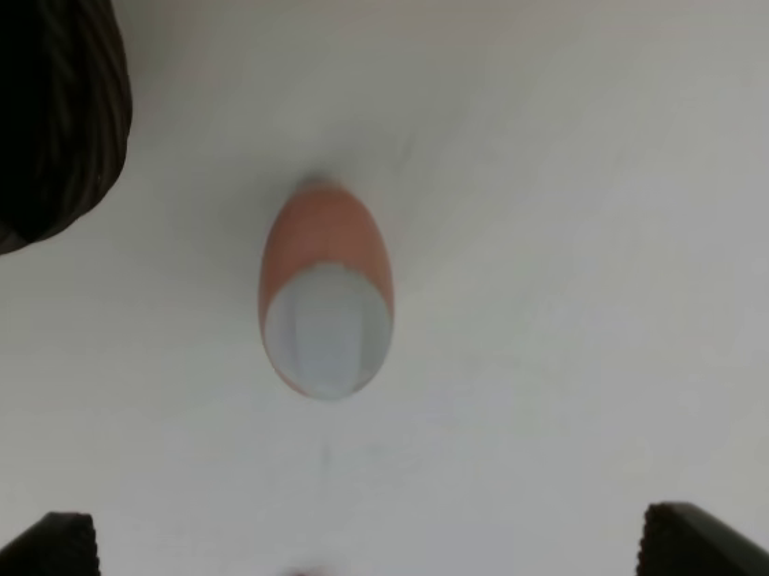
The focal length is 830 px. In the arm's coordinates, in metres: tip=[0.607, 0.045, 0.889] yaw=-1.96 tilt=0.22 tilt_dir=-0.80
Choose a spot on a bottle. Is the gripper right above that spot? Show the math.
Bottle: at (327, 290)
Spot straight below the gripper: (312, 328)
Gap right in the image ~ -0.002 m
Gap up in the image ~ 0.028 m
Image right, in the arm's axes = (cos(yaw), sin(yaw)) = (cos(-1.96), sin(-1.96)) = (-0.379, -0.925)
Image up, in the arm's axes = (-sin(yaw), cos(yaw)) = (0.925, -0.379)
Move = gap right * image right + gap up * image up = -0.002 * (-0.379, -0.925) + 0.028 * (0.925, -0.379) = (0.027, -0.009) m
Target = tip + move = (0.607, 0.045) + (0.027, -0.009) = (0.634, 0.036) m
Distance to move = sqrt(0.027**2 + (-0.009)**2) = 0.028 m
Lined up (within 0.02 m)? 0.028 >= 0.02, so no
